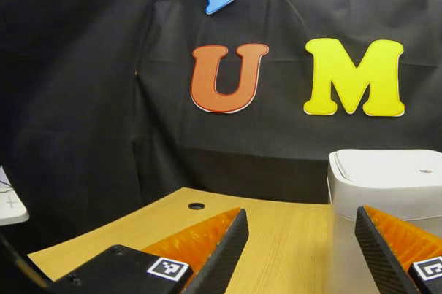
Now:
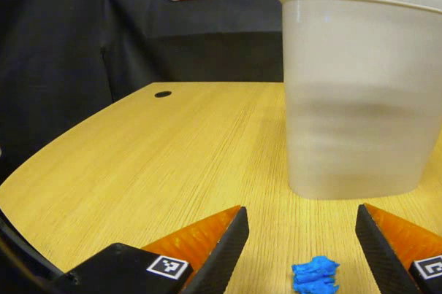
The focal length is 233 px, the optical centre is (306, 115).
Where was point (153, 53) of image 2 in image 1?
[187, 164]
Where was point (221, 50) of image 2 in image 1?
[253, 169]
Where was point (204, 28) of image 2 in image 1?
[237, 144]
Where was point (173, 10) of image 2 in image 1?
[206, 121]
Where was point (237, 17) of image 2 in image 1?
[269, 138]
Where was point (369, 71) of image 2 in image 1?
hidden
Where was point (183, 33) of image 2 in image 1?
[215, 147]
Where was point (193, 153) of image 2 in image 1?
[240, 285]
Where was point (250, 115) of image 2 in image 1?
[286, 246]
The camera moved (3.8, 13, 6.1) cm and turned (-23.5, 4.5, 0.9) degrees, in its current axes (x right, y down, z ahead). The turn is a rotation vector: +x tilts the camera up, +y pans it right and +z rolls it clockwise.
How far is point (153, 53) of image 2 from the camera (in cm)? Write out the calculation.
Same point in image 1: (187, 164)
Lens distortion: too large to triangulate
Estimated depth ~ 66.7 cm
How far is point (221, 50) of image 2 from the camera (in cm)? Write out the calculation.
Same point in image 1: (253, 169)
Lens distortion: too large to triangulate
Estimated depth ~ 68.0 cm
